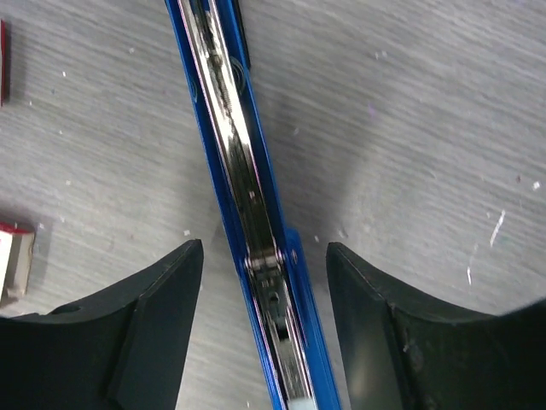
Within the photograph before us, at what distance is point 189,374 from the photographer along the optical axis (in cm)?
18.1

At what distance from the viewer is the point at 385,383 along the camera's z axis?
76 millimetres

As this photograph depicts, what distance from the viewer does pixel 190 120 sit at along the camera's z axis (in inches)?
5.95

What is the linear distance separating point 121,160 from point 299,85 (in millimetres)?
89

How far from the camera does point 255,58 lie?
0.473ft

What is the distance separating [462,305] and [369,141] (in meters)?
0.10

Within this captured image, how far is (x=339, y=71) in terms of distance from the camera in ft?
0.47

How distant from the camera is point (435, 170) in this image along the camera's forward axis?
0.15 metres

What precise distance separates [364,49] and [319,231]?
83 mm

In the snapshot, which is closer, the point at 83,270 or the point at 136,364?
the point at 136,364

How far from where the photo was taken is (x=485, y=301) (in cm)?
16.6

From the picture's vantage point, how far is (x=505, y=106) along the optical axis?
0.478 ft

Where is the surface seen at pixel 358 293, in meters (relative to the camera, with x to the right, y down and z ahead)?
(0.026, 0.024, 0.095)

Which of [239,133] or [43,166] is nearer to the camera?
[239,133]

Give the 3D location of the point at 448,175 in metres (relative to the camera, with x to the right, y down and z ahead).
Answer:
(0.083, -0.015, 0.153)

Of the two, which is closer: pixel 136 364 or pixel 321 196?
pixel 136 364

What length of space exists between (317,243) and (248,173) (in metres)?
0.05
